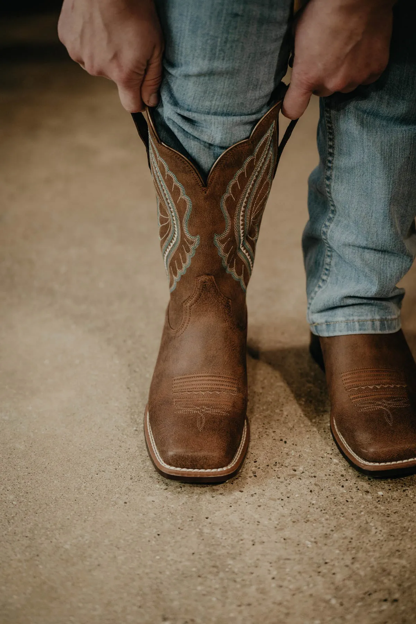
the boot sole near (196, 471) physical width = 9cm
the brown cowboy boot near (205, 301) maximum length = 39cm
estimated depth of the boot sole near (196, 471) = 78cm
